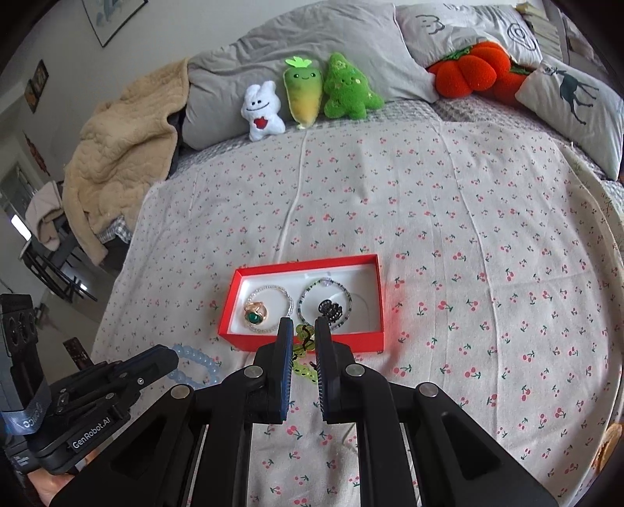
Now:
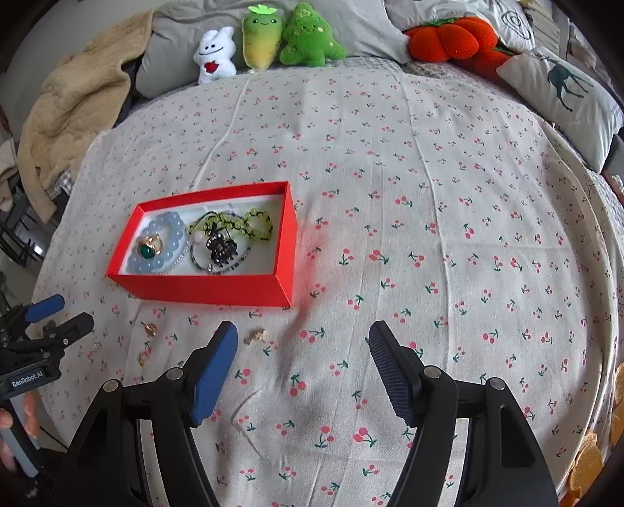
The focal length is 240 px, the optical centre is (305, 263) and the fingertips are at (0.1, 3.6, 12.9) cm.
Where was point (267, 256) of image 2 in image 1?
[368, 316]
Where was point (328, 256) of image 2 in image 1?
[409, 309]
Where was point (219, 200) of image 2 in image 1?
[317, 268]
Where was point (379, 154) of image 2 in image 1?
[435, 213]
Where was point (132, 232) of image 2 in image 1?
[234, 296]
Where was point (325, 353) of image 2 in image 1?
[412, 383]
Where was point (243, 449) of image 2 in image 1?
[353, 462]
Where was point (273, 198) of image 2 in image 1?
[365, 267]
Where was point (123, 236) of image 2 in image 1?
[227, 300]
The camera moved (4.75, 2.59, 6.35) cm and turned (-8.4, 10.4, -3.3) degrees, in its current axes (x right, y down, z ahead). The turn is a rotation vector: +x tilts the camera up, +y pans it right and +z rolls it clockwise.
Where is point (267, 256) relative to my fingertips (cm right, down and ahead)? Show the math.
Match in image 1: (368, 316)
Lens distortion: small
Without the rotation = (368, 316) rotated by (8.4, -10.4, 3.3) degrees = (320, 281)
Shift in x = 320 − 267 = 53 px
Pixels from centre = 320 − 305 = 15 px
Depth = (focal length × move right − pixels from centre × move ahead) ÷ shift = (240 × 4.75 − 15 × 6.35) ÷ 53 = (1140 − 95.25) ÷ 53 = 1044.75 ÷ 53 = 19.7 cm
Right of the camera = (x − centre x) × depth ÷ focal length = (267 − 305) × 19.7 ÷ 240 = -3.1 cm
Down from the camera = (y − centre y) × depth ÷ focal length = (256 − 263) × 19.7 ÷ 240 = -0.6 cm
From the fingertips = (right, down, depth) − fingertips = (-3.1, -0.6, 19.7) − (0.1, 3.6, 12.9) = (-3.2, -4.2, 6.8) cm
Between the fingers? no
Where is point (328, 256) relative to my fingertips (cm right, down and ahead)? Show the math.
Match in image 1: (409, 309)
Lens distortion: too large to triangulate
Depth by eye ≈ 21.4 cm
Right of the camera = (x − centre x) × depth ÷ focal length = (328 − 305) × 21.4 ÷ 240 = 2.1 cm
Down from the camera = (y − centre y) × depth ÷ focal length = (256 − 263) × 21.4 ÷ 240 = -0.6 cm
From the fingertips = (right, down, depth) − fingertips = (2.1, -0.6, 21.4) − (0.1, 3.6, 12.9) = (2.0, -4.2, 8.5) cm
Between the fingers? no
